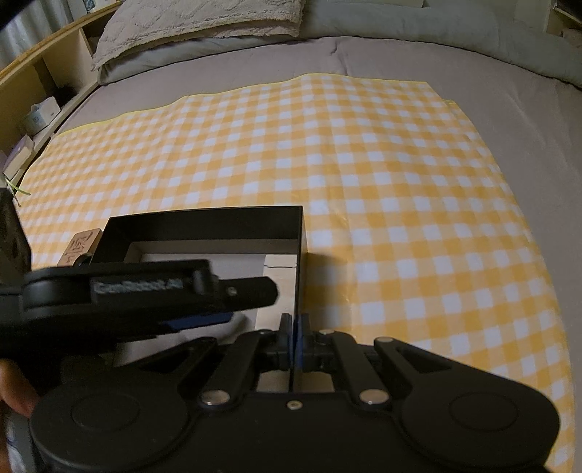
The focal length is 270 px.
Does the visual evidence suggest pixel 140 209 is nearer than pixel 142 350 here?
No

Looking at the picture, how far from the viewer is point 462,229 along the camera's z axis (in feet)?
0.849

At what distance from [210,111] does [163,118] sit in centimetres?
11.1

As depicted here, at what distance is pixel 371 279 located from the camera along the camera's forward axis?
0.242 m

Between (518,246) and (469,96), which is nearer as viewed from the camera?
(518,246)

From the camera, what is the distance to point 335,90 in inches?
16.05

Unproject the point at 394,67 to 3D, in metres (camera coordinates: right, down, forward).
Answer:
(0.221, -0.420, 0.483)

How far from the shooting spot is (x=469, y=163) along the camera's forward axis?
313 mm

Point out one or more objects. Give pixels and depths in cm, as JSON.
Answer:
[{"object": "yellow checked cloth", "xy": [363, 163], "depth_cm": 31.7}]

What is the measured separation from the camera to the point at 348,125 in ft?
1.171

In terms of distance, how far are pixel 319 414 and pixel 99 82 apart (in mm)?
1111

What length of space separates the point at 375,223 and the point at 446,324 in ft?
0.406

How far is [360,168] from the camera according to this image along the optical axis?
313 mm

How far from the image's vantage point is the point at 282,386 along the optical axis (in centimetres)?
16.7

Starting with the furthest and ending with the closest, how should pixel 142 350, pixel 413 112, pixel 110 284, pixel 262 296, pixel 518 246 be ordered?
pixel 413 112 > pixel 518 246 > pixel 142 350 > pixel 262 296 > pixel 110 284

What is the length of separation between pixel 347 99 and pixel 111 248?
401 millimetres

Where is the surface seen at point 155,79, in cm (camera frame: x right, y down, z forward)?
(-41.3, -50.3, 58.6)

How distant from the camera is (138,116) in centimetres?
46.6
